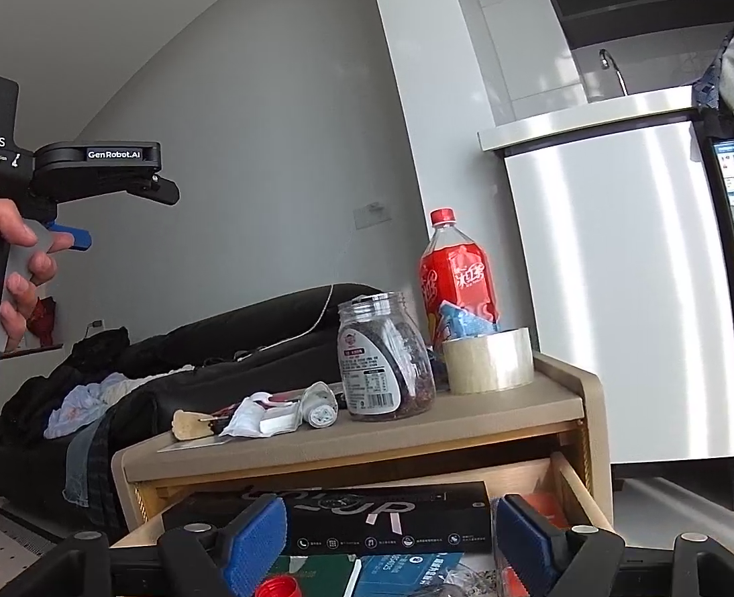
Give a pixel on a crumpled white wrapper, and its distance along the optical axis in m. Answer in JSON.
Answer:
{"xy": [255, 414], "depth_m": 0.503}

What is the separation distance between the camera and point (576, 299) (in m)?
1.055

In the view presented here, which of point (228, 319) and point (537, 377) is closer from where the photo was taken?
point (537, 377)

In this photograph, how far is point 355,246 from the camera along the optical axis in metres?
2.078

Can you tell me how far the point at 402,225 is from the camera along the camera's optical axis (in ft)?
6.421

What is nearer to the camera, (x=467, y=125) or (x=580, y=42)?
(x=467, y=125)

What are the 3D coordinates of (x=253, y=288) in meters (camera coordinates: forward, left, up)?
(2.396, 0.548, 0.058)

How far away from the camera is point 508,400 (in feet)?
1.305

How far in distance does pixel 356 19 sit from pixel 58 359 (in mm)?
3677

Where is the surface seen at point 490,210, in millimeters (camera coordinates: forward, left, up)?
(1263, -316, 235)

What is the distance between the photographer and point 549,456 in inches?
15.78

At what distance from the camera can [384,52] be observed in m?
1.955

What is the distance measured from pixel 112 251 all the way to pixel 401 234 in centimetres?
223.7

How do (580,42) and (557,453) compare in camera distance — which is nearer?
(557,453)

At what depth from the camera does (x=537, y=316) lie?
3.617ft

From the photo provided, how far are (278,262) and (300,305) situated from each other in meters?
0.564

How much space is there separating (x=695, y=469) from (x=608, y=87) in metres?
1.229

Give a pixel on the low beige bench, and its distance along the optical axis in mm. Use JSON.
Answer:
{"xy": [524, 407], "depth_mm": 359}

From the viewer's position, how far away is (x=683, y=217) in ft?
2.967

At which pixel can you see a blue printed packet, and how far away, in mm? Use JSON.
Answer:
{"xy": [410, 575], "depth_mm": 309}

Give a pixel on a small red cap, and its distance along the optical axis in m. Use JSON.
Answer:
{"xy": [277, 593], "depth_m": 0.279}
